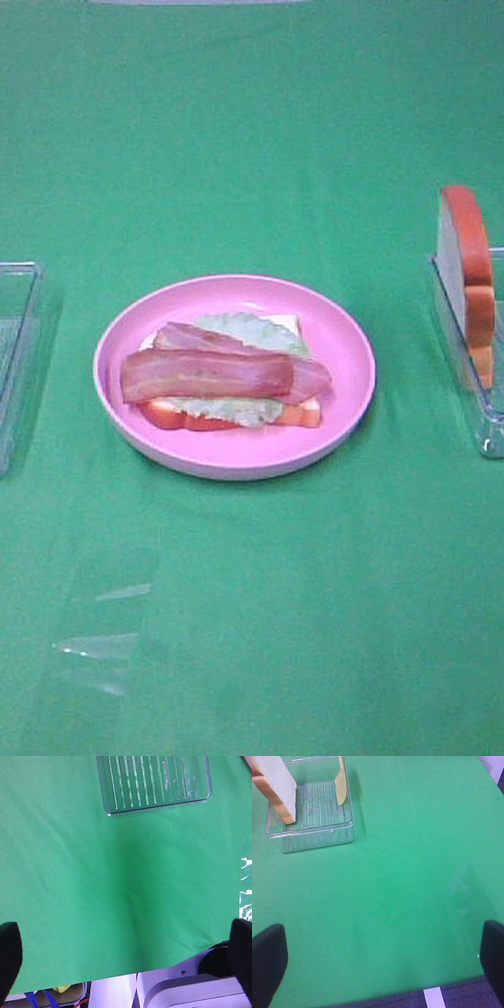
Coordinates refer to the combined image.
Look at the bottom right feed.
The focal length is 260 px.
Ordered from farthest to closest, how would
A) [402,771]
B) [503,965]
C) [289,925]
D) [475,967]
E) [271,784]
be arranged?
[402,771], [271,784], [289,925], [475,967], [503,965]

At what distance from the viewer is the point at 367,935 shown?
1.121 ft

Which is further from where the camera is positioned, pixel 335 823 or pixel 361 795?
pixel 361 795

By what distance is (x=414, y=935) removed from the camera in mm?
338

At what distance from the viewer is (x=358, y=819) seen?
0.46 m

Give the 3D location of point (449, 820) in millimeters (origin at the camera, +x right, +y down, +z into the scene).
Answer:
(122, -105, 444)

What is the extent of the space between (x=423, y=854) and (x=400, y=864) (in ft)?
0.13

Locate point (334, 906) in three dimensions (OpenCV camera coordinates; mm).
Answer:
(-60, 35, 368)

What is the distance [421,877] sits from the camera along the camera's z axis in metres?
0.39

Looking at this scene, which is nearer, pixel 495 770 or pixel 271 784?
pixel 271 784

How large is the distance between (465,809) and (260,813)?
0.37 m

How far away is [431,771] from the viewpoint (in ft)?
1.71

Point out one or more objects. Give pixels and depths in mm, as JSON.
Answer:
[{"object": "bread", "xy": [272, 785], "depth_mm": 398}]

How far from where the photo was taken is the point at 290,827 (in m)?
0.46

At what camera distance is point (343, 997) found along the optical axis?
304 millimetres

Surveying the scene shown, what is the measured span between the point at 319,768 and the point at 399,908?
0.35 metres

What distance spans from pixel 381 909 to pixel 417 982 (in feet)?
0.33

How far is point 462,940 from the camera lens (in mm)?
330
